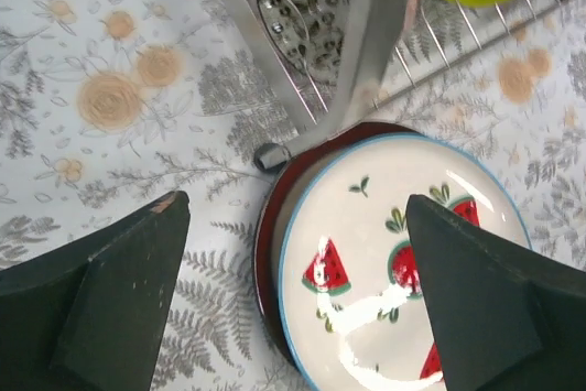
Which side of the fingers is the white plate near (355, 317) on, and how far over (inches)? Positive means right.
+1.5
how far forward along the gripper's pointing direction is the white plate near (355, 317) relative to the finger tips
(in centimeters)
1.9
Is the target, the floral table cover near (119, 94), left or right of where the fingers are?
left
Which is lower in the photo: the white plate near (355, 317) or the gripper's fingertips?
The white plate near (355, 317).
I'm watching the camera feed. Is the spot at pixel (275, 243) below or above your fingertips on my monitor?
Below.
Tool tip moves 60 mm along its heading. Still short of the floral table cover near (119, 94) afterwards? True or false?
True.
